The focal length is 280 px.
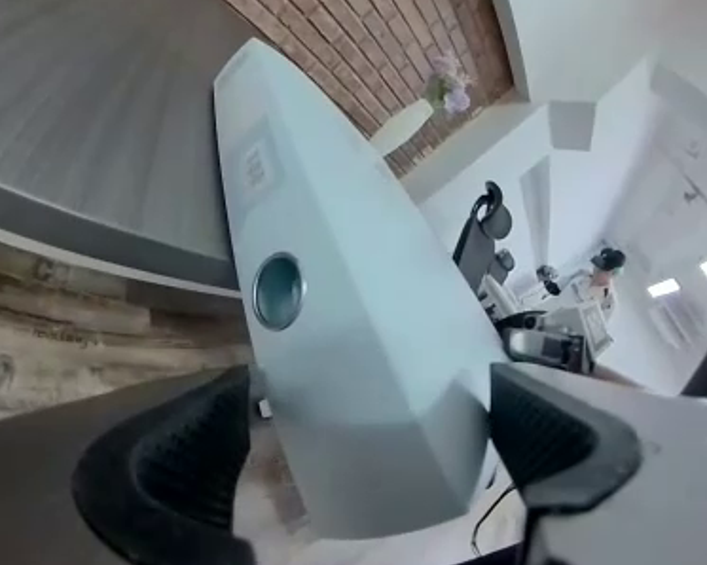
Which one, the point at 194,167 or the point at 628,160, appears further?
the point at 628,160

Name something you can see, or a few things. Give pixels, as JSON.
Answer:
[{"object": "folder", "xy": [342, 311]}]

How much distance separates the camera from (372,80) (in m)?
0.85

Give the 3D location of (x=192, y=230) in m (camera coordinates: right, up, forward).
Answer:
(-0.079, 0.023, 0.130)

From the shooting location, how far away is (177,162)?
0.14m

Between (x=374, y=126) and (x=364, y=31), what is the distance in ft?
1.27

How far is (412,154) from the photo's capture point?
4.091ft

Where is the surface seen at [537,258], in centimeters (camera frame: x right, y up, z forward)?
(269.2, 26.9, 371.9)

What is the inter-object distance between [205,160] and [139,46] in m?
0.14

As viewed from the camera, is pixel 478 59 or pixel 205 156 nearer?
pixel 205 156

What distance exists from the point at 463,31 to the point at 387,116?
0.45m

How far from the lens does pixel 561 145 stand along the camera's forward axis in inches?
46.67

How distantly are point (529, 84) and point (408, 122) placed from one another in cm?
72.7

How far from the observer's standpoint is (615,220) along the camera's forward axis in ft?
12.24

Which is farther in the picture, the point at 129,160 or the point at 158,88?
the point at 158,88

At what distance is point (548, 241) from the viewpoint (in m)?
2.78

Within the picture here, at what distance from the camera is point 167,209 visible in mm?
123

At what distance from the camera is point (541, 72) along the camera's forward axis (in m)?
0.83
